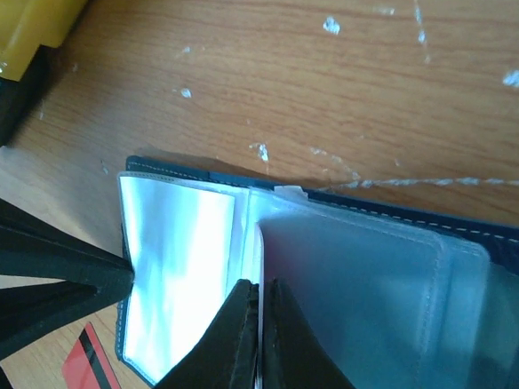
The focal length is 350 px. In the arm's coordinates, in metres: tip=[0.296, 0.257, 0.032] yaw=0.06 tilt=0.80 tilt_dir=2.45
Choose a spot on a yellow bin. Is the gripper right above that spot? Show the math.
Yellow bin: at (29, 3)
Going straight down, the gripper lands at: (301, 278)
Gap right in the picture: about -0.122 m
Gap up in the picture: about 0.116 m
Picture right, in the arm's axes = (cos(yaw), sin(yaw)) = (cos(0.06), sin(0.06)) = (0.998, 0.060)
Picture up, in the arm's axes = (-sin(yaw), cos(yaw)) = (-0.060, 0.998)
Move = gap right * picture right + gap up * picture up = -0.122 * (0.998, 0.060) + 0.116 * (-0.060, 0.998) = (-0.129, 0.108) m
Goal = tip + move = (0.296, 0.257) + (-0.129, 0.108) = (0.167, 0.365) m
Distance to move = sqrt((-0.129)^2 + 0.108^2) = 0.168 m
Lined up (within 0.02 m)? 0.168 >= 0.02, so no
